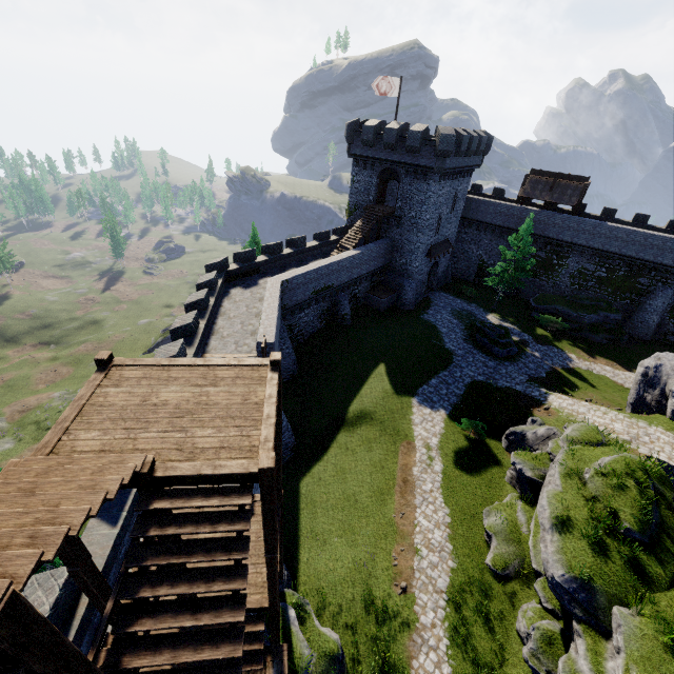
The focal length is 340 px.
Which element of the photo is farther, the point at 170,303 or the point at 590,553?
the point at 170,303

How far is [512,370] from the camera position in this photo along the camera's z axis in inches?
1120

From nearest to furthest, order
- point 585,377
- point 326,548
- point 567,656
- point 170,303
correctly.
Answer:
point 567,656, point 326,548, point 585,377, point 170,303

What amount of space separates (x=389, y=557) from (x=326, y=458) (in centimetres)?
737

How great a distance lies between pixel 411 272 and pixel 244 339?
2254 cm

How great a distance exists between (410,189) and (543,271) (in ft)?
68.0

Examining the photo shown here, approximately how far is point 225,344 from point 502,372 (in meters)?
22.2

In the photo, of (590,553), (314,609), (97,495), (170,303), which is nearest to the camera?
(97,495)

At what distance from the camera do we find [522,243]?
34344mm

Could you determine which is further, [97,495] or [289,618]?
[289,618]

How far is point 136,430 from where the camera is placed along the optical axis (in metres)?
6.35

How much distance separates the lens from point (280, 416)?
9141mm

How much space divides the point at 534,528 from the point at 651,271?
111 feet

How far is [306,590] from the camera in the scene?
15898 mm

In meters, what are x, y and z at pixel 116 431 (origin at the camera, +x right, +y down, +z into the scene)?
(-4.12, 1.76, 6.29)

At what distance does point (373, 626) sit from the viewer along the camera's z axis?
14250 millimetres

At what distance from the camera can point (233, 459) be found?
599cm

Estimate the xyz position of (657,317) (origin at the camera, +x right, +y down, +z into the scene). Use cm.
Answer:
(3345, -203, 3516)

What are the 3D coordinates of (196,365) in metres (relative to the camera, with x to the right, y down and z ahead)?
(-3.34, 0.69, 8.02)

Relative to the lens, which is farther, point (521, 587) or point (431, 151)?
point (431, 151)

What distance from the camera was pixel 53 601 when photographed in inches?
301

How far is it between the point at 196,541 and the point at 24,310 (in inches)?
3618

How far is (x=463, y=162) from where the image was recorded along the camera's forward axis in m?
33.7
